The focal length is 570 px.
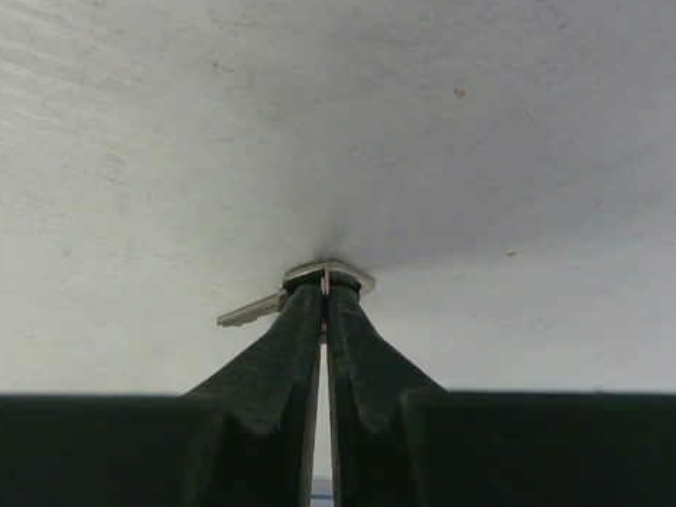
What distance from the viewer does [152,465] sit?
31mm

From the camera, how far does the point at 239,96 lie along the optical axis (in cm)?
10.4

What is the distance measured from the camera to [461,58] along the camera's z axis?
0.324 feet

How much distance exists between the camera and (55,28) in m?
0.09

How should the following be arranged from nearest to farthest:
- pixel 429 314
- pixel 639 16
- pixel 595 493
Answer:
pixel 595 493 < pixel 639 16 < pixel 429 314

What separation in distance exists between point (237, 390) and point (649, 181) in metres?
0.11

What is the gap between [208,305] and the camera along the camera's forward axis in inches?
7.04

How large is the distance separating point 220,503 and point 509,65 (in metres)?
0.09

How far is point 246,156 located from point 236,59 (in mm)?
26

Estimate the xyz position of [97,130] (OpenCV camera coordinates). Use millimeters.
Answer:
(-47, -24, 109)

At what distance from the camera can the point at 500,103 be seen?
10.9cm

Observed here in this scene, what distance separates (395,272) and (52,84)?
0.335ft

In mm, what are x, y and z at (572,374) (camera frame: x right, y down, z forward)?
(109, 56, 266)

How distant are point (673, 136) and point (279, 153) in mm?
84

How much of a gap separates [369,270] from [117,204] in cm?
7.1

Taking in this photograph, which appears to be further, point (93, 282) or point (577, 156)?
point (93, 282)

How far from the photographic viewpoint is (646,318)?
0.21 metres

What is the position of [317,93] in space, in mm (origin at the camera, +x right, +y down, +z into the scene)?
(-4, -30, 104)

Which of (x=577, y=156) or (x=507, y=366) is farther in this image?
(x=507, y=366)

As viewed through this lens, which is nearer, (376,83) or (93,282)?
(376,83)

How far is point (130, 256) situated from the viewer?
5.93 inches

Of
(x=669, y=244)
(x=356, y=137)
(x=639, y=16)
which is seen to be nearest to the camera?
(x=639, y=16)

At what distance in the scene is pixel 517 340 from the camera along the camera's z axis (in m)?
0.22
